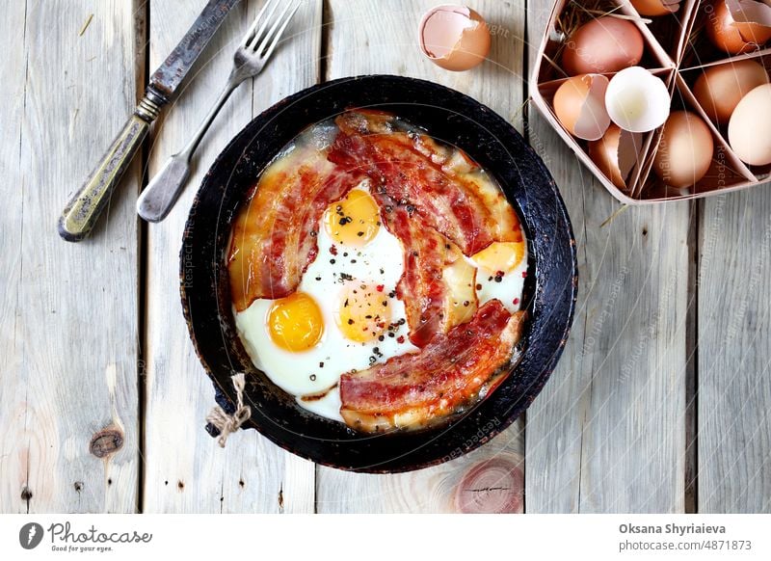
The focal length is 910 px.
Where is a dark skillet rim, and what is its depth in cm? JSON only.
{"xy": [535, 378], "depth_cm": 61.9}
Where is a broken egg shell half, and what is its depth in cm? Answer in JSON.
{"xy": [583, 106], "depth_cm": 59.7}
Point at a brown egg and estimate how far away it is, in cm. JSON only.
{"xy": [602, 47], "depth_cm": 60.5}
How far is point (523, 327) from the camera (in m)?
0.65
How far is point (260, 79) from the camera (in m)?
0.66
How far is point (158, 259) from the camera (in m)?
0.66
